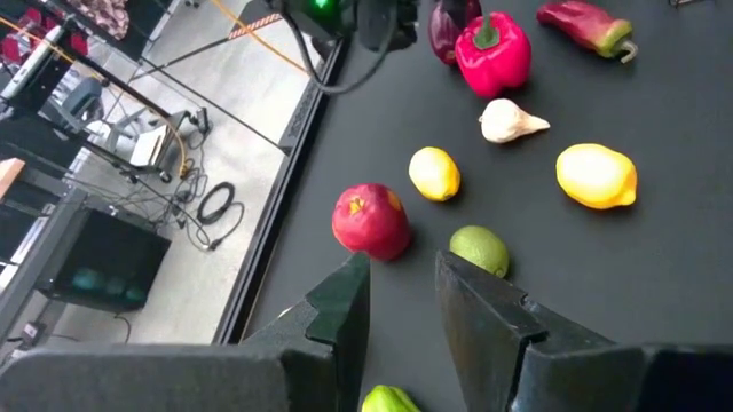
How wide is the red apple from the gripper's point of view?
7.9 cm.
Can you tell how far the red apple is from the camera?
36.0 cm.
